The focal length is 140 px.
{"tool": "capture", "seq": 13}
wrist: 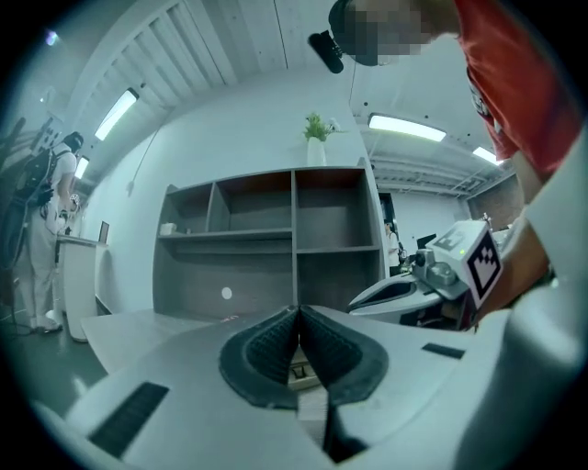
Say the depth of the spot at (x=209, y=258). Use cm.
55.6 cm
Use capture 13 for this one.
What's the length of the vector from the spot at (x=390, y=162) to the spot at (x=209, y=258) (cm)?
315.1 cm
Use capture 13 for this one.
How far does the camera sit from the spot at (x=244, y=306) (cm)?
50.3 cm
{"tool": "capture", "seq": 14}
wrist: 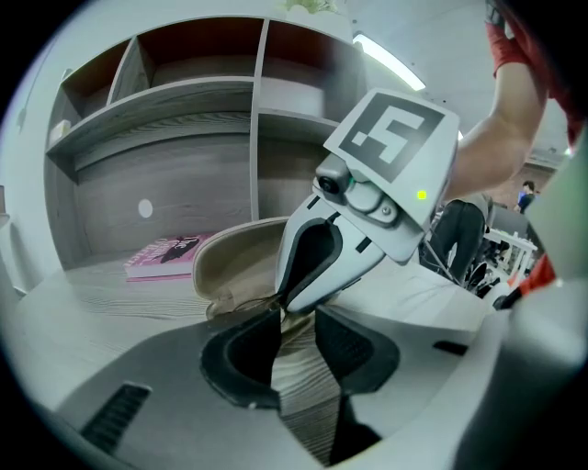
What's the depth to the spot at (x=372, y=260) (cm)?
10.9 cm
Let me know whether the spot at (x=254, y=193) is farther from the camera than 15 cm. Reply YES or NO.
YES
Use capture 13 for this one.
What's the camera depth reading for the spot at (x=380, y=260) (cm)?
36.9 cm
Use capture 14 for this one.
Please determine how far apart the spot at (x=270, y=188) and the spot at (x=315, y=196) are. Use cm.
24.4 cm
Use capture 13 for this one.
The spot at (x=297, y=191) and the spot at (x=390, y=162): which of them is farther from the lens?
the spot at (x=390, y=162)
